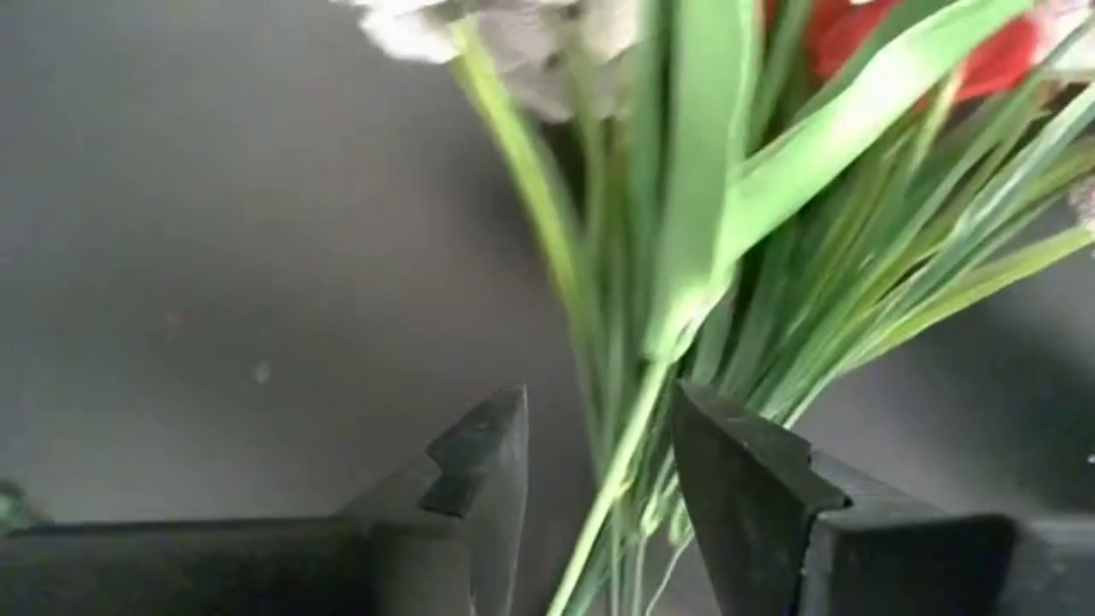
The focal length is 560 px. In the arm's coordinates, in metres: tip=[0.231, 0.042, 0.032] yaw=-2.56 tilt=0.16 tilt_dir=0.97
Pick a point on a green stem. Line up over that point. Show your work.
Green stem: pixel (620, 454)
Spot straight below the gripper: (616, 357)
Offset right in the picture ≈ 0.002 m
Offset up in the picture ≈ -0.025 m
Picture right, in the arm's axes = (cos(yaw), sin(yaw)) = (cos(-2.56), sin(-2.56)) = (-0.836, -0.549)
Picture up, in the arm's axes = (-sin(yaw), cos(yaw)) = (0.549, -0.836)
Move = offset right × picture right + offset up × picture up = 0.002 × (-0.836, -0.549) + (-0.025) × (0.549, -0.836) = (-0.015, 0.020) m
New position = tip + move = (0.231, 0.042) + (-0.015, 0.020) = (0.216, 0.062) m
Distance to move = √((-0.015)² + 0.020²) = 0.025 m
Already lined up (within 0.02 m)? 0.025 ≥ 0.02, so no
